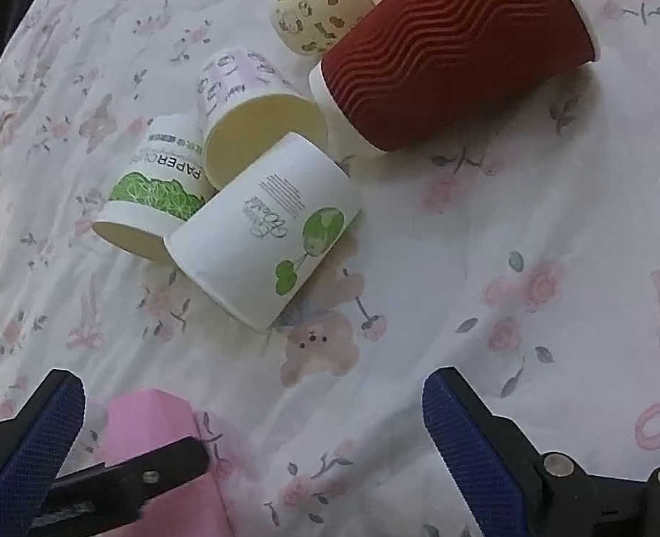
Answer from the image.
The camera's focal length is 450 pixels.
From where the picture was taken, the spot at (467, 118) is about 21.3 cm away.
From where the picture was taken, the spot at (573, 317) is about 16.5 cm away.
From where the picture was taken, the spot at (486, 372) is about 17.6 cm away.
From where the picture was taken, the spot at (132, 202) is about 22.8 cm away.
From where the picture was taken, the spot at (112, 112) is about 36.8 cm away.
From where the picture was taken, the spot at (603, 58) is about 17.4 cm away.
